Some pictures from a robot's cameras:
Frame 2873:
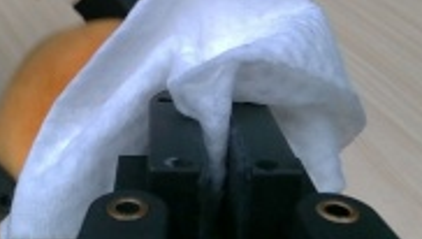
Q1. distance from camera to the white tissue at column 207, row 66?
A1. 8.8 cm.

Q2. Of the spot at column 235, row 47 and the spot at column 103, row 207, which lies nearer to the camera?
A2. The spot at column 103, row 207.

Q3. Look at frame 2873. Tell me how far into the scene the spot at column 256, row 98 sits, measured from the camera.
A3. 9.6 cm.

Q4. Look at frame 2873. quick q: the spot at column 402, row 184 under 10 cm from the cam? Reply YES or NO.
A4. NO.

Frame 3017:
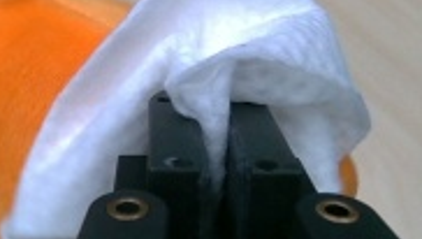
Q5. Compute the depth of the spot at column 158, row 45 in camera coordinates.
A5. 9.6 cm.

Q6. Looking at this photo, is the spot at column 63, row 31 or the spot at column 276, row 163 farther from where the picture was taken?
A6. The spot at column 63, row 31.

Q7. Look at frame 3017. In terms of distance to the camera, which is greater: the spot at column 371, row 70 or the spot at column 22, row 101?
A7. The spot at column 371, row 70.

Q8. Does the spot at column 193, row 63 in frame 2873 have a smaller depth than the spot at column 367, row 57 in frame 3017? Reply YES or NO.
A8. YES.

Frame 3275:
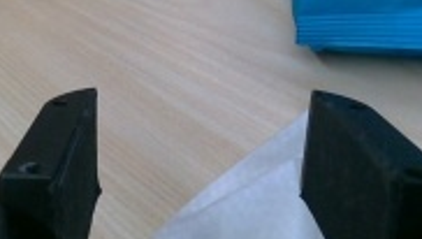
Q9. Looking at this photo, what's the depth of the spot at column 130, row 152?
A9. 18.2 cm.

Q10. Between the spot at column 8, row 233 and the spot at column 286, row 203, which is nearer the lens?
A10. The spot at column 8, row 233.

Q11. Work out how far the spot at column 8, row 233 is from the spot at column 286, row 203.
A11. 9.7 cm.

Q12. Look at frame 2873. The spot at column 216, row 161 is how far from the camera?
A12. 8.9 cm.

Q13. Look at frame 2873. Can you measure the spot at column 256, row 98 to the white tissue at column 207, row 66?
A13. 1.3 cm.

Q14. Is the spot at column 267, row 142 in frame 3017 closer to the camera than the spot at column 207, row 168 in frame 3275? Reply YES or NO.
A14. YES.

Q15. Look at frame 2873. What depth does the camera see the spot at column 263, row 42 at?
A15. 9.2 cm.

